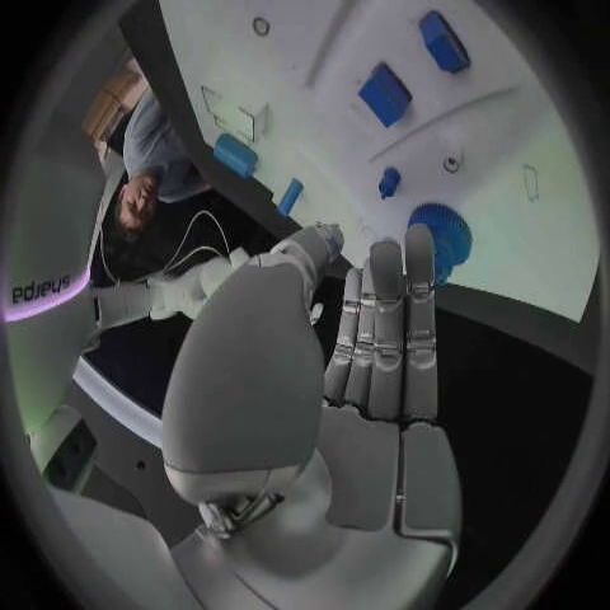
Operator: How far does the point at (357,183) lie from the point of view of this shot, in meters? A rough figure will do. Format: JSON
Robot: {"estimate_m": 0.15}
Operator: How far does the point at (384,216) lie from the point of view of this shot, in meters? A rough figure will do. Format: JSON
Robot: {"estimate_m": 0.16}
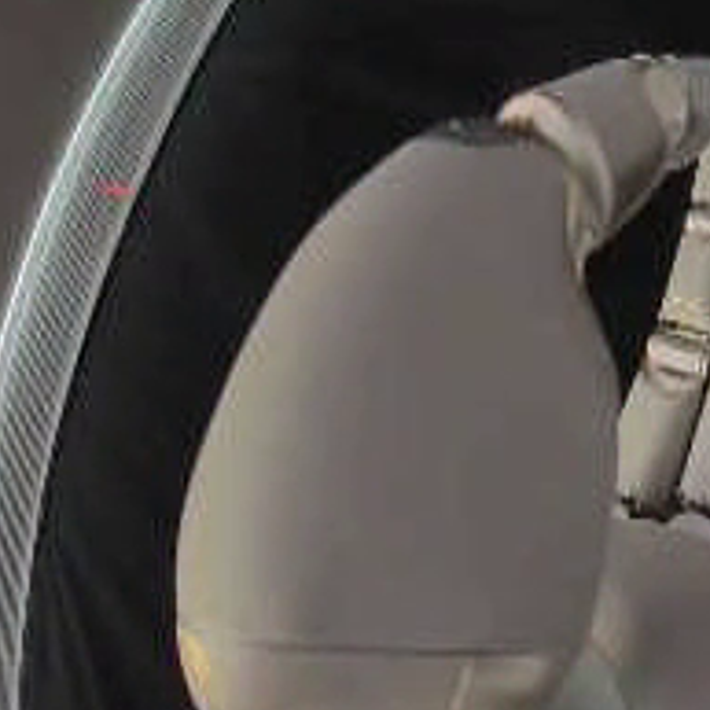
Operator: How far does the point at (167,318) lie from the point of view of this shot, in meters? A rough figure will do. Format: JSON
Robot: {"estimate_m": 1.16}
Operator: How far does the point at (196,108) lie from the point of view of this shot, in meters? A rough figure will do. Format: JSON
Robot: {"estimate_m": 1.36}
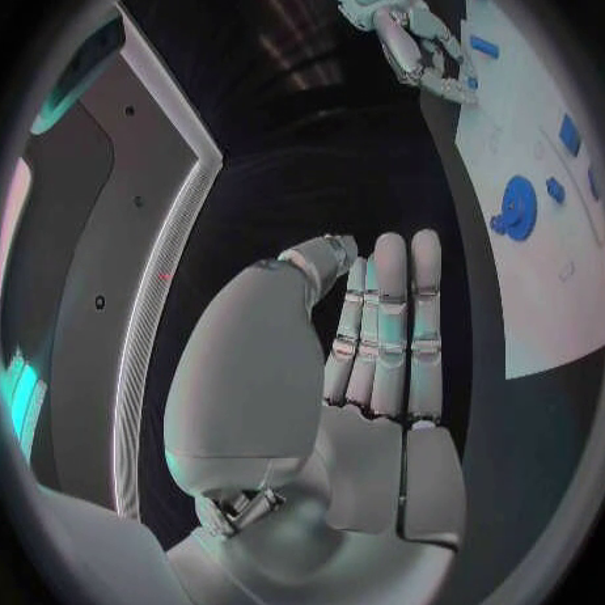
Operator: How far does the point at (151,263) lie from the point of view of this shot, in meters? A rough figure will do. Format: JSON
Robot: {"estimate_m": 1.10}
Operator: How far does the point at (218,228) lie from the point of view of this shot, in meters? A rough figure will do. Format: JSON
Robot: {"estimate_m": 1.10}
